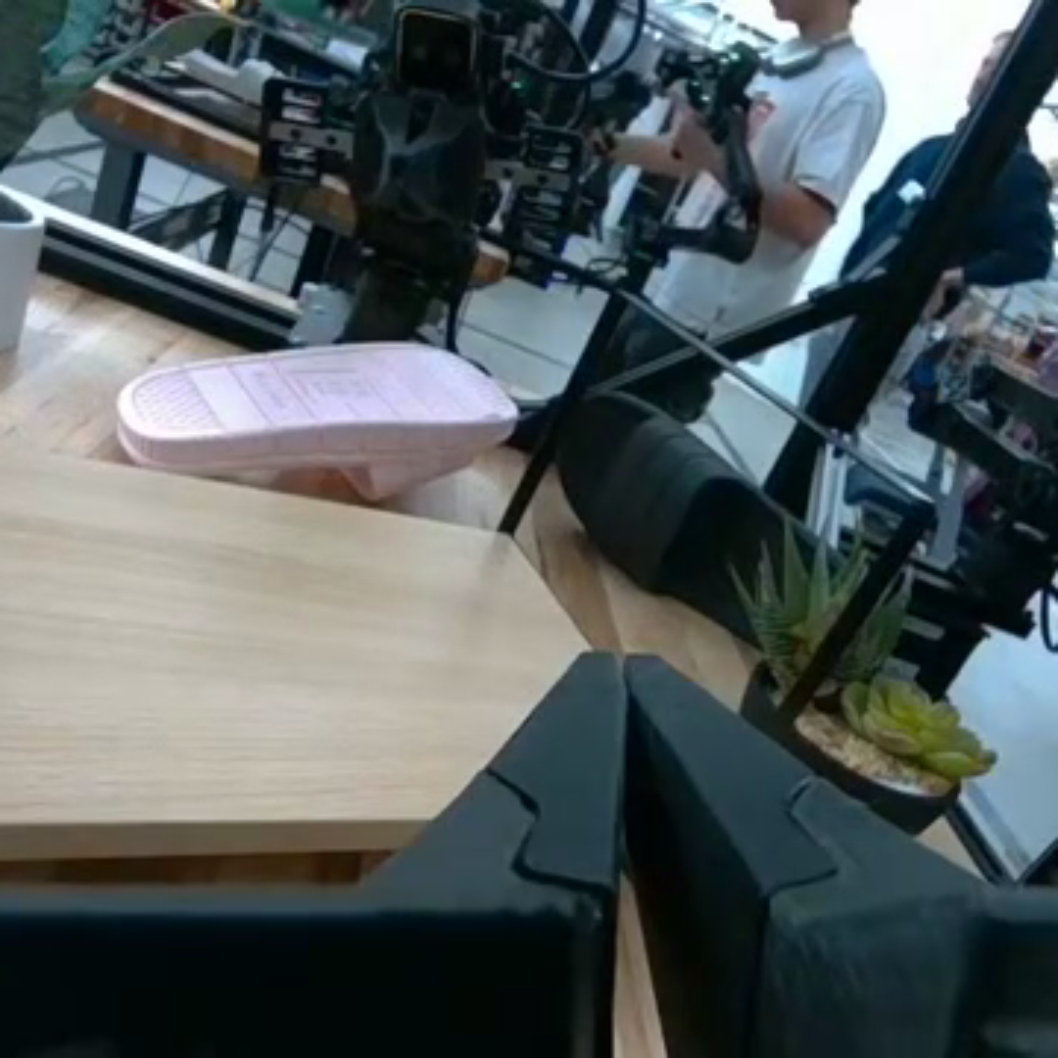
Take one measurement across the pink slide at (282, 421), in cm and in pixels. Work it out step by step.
Physical size ~ 22.1 cm
Endpoints: (119, 421), (512, 421)
Apparent size = 512 - 119 = 393 px
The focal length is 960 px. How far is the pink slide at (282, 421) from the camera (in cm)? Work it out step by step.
Distance = focal length * physical size / apparent size = 960 * 22.1 / 393 = 54.0 cm
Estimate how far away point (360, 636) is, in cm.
34.9
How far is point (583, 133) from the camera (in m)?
0.578
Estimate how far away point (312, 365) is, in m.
0.557
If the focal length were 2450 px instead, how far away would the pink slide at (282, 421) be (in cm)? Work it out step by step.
Distance = focal length * physical size / apparent size = 2450 * 22.1 / 393 = 137.8 cm
